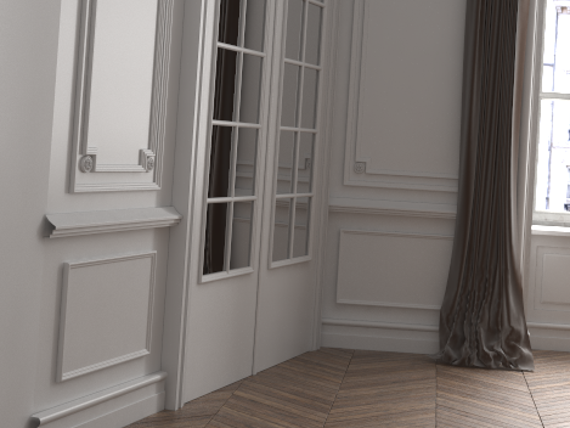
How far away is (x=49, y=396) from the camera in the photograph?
3821 millimetres

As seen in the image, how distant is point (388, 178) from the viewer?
590 centimetres

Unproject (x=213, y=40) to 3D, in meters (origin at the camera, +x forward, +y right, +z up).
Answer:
(4.54, -0.30, 0.73)

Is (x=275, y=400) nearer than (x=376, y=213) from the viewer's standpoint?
Yes

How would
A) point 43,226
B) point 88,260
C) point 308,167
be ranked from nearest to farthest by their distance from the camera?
point 43,226 → point 88,260 → point 308,167

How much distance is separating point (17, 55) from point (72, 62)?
0.42 m

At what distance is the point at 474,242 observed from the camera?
5.74 metres

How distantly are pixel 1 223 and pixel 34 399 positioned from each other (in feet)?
2.35

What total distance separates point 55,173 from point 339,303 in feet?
8.39

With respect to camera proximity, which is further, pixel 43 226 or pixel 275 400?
pixel 275 400

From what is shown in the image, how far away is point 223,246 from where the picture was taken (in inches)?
189

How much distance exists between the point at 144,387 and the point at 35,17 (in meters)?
1.58

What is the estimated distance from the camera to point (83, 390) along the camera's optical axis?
401 cm

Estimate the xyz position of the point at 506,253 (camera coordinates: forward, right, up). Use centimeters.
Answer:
(568, 118, -21)

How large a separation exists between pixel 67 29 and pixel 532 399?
269cm

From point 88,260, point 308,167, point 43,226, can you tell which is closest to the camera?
point 43,226

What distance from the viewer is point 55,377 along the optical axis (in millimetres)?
3842

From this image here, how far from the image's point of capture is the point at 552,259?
6.14 metres

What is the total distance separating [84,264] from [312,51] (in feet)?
6.91

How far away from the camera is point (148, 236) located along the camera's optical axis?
4.32 m

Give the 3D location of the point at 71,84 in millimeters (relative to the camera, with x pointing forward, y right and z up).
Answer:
(3751, -731, 448)

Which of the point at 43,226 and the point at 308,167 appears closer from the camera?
the point at 43,226

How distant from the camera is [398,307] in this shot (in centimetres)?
592
